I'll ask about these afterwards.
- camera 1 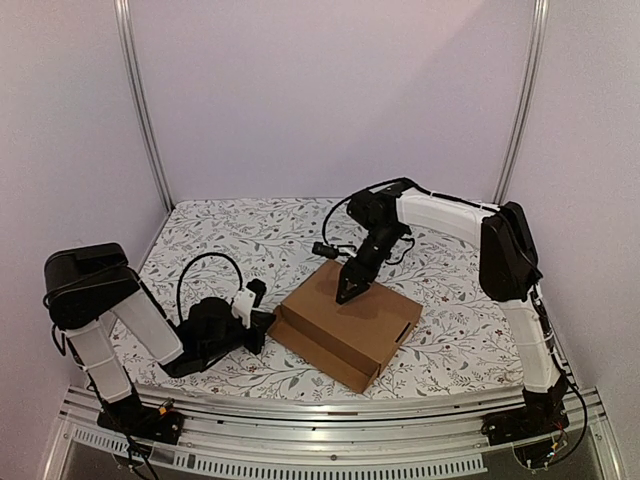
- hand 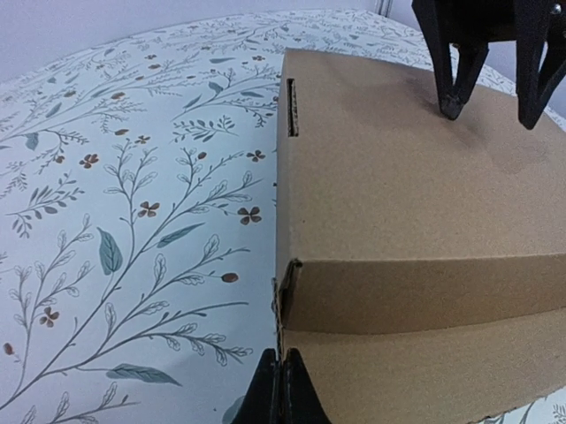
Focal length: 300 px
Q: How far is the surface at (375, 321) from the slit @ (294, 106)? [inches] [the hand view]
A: 4.3
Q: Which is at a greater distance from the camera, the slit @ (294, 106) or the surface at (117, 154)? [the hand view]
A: surface at (117, 154)
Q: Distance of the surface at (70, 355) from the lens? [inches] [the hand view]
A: 4.3
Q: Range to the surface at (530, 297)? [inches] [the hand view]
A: 4.4
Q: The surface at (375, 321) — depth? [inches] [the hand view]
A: 4.5
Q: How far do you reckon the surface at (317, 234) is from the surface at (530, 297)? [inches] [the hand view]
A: 4.8
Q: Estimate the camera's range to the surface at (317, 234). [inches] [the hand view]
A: 3.7
